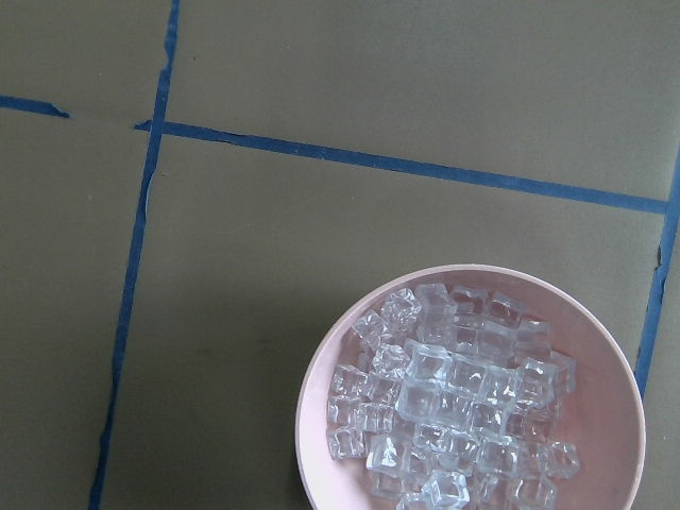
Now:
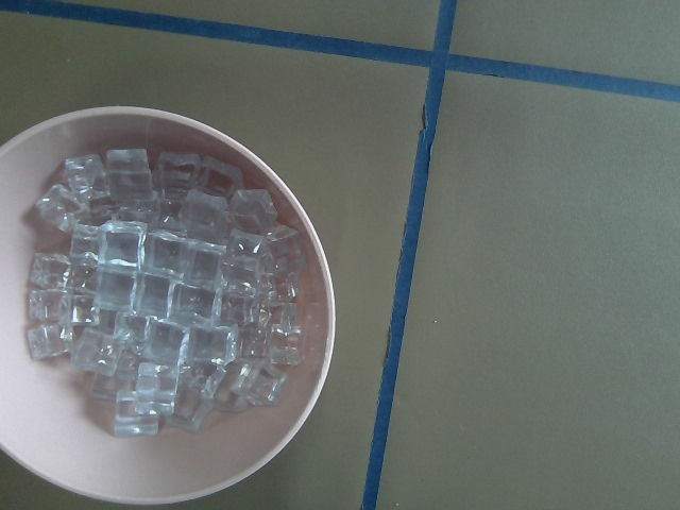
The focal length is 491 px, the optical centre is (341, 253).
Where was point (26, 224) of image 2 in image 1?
[340, 342]
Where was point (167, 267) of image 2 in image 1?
[464, 386]
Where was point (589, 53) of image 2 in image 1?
out of view
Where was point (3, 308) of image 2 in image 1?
[318, 414]
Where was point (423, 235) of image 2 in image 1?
[656, 358]
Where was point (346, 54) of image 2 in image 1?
[593, 202]
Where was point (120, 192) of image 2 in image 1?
[425, 320]
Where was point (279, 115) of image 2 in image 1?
[532, 249]
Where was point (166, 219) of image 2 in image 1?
[461, 343]
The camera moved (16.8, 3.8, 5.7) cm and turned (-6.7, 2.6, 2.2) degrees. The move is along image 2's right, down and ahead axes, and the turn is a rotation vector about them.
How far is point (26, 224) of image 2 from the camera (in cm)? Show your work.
In image 1: (340, 342)
Lens distortion: small
Without the rotation = (340, 342) rotated by (6.7, -2.6, -2.2) degrees = (320, 284)
Shift in x = 320 - 26 = 294 px
Pixels from centre = 320 - 341 = -21 px
Depth = (focal length × move right - pixels from centre × move ahead) / shift = (491 × 16.8 - (-21) × 5.7) / 294 = (8248.8 - (-119.7)) / 294 = 8368.5 / 294 = 28.5 cm
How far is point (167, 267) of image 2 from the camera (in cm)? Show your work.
In image 1: (464, 386)
Lens distortion: small
Without the rotation = (464, 386) rotated by (6.7, -2.6, -2.2) degrees = (442, 321)
Shift in x = 442 - 167 = 275 px
Pixels from centre = 442 - 341 = 101 px
Depth = (focal length × move right - pixels from centre × move ahead) / shift = (491 × 16.8 - 101 × 5.7) / 275 = (8248.8 - 575.7) / 275 = 7673.1 / 275 = 27.9 cm
